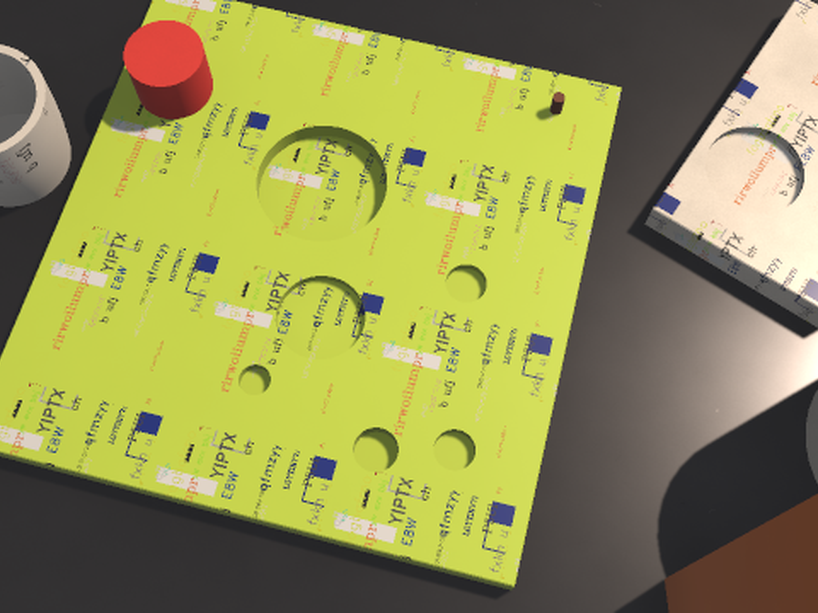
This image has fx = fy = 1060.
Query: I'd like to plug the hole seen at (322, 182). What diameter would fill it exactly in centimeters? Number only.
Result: 5.4
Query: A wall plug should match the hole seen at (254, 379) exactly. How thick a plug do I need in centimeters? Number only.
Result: 1.2
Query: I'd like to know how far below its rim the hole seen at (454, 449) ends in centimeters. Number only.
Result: 0.5
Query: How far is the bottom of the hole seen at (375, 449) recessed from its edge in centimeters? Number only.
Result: 0.7
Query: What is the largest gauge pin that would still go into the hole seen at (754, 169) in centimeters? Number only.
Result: 4.1
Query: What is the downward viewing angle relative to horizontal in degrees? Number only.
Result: 68
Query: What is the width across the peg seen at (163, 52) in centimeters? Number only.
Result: 3.2
